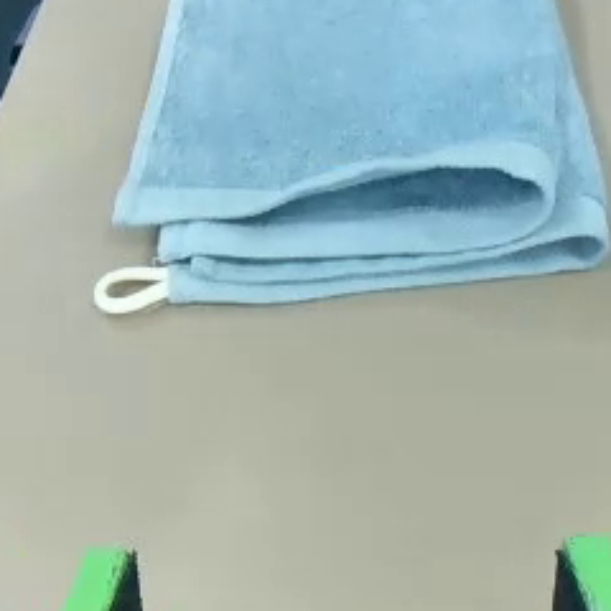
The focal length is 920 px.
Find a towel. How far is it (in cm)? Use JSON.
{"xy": [365, 120], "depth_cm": 39.2}
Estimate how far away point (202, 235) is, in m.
0.370
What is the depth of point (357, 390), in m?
0.334
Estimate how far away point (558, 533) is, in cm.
30.0
